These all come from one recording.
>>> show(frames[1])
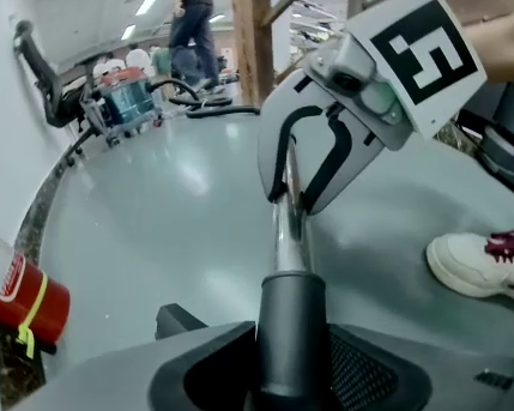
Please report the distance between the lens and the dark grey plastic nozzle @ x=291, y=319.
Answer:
The distance between the lens and the dark grey plastic nozzle @ x=291, y=319 is 8.2 centimetres.
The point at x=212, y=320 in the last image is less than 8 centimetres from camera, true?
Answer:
no
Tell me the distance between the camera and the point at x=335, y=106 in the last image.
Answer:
The point at x=335, y=106 in the last image appears at a camera distance of 14.0 centimetres.
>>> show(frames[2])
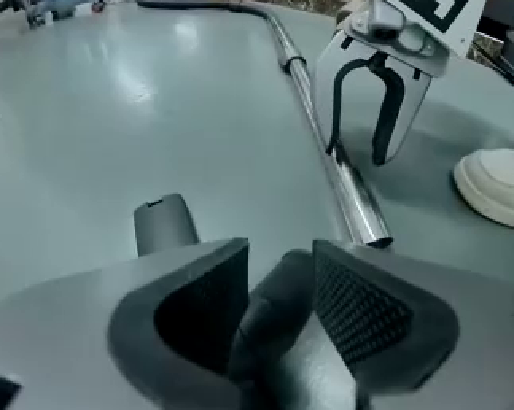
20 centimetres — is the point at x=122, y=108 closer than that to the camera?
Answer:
no
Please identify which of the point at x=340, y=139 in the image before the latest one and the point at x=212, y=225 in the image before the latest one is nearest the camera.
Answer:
From the camera's viewpoint, the closer of the point at x=340, y=139 in the image before the latest one and the point at x=212, y=225 in the image before the latest one is the point at x=340, y=139 in the image before the latest one.
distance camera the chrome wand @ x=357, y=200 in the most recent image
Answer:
The chrome wand @ x=357, y=200 in the most recent image sits 21.8 centimetres from the camera.
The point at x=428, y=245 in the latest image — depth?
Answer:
Judging by eye, the point at x=428, y=245 in the latest image is 21.5 centimetres from the camera.
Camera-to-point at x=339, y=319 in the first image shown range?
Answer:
The depth at the point at x=339, y=319 in the first image shown is 17.7 centimetres.
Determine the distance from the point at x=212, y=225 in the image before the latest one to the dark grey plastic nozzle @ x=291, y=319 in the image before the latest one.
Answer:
The real-world distance between the point at x=212, y=225 in the image before the latest one and the dark grey plastic nozzle @ x=291, y=319 in the image before the latest one is approximately 28.0 centimetres.
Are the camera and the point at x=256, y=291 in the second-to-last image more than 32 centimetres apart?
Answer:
no
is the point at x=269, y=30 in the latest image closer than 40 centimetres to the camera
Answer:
no
